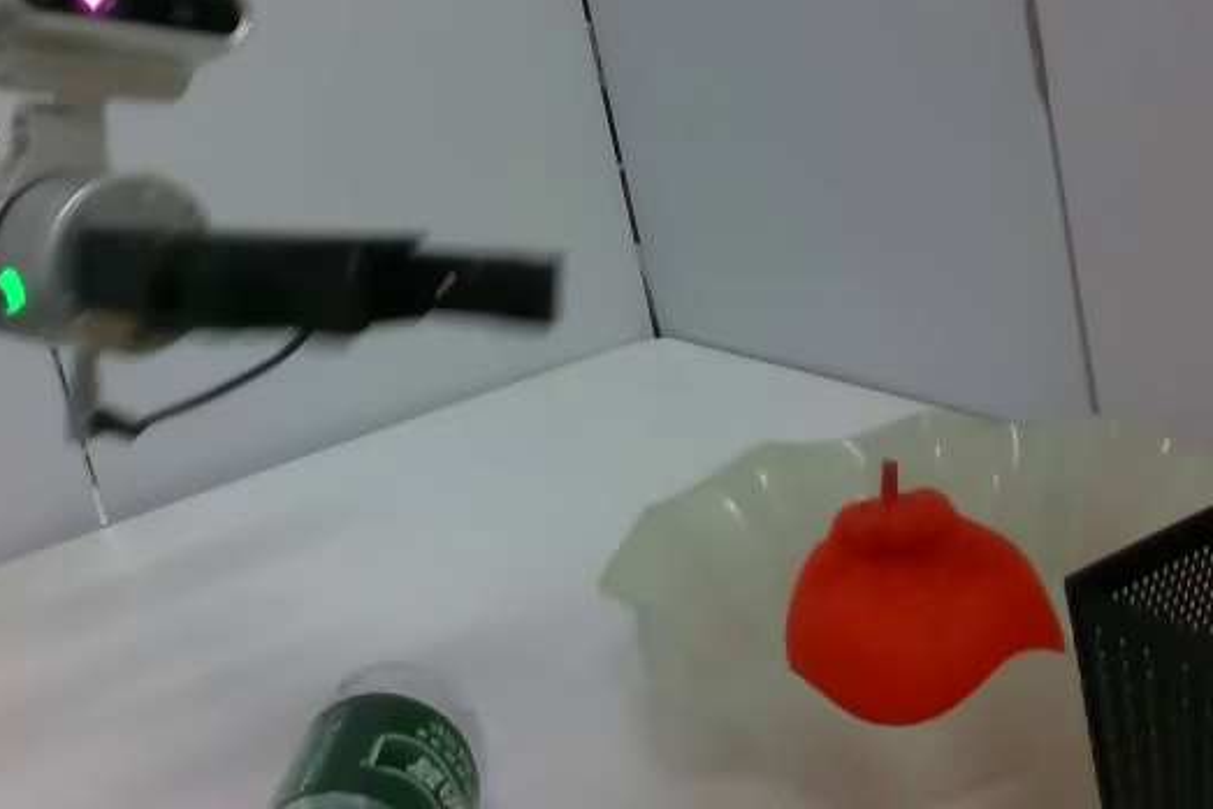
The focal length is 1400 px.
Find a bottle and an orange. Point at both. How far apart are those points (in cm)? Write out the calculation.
Bottle: pixel (388, 761), depth ≈ 41.4 cm
Orange: pixel (914, 613), depth ≈ 44.6 cm
Offset across the image ≈ 16.8 cm
Depth offset = 44.6 - 41.4 = 3.2 cm
Distance = √(offset across the image² + depth offset²) = √(16.8² + 3.2²) = 17.1 cm
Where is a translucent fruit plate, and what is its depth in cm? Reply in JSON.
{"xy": [750, 541], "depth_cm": 55.8}
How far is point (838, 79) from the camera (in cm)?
76.6
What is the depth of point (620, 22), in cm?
95.9
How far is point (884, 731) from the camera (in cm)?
40.4
